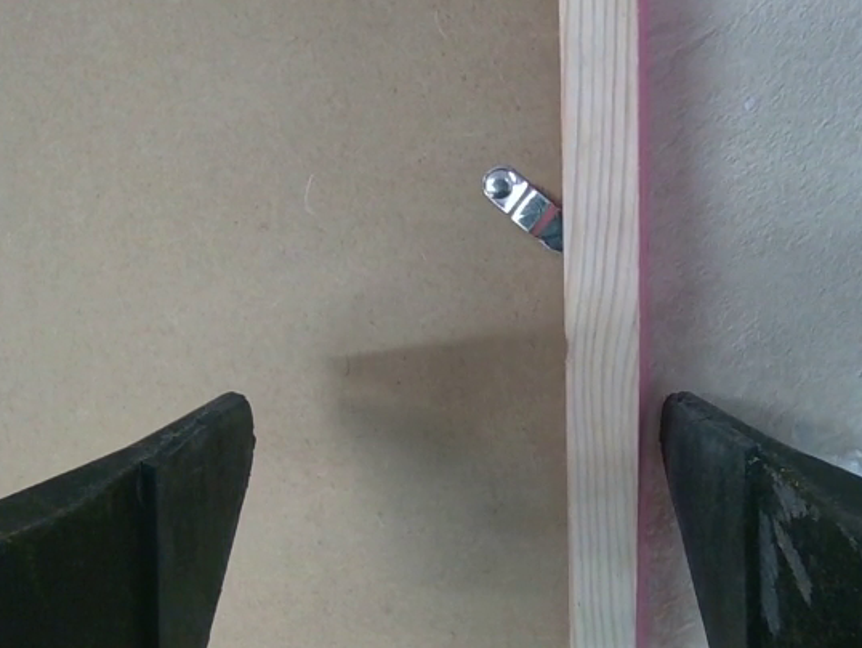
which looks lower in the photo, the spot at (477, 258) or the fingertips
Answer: the fingertips
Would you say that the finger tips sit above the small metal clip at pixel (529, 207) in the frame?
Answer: no
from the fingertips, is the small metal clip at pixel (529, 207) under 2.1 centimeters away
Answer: no
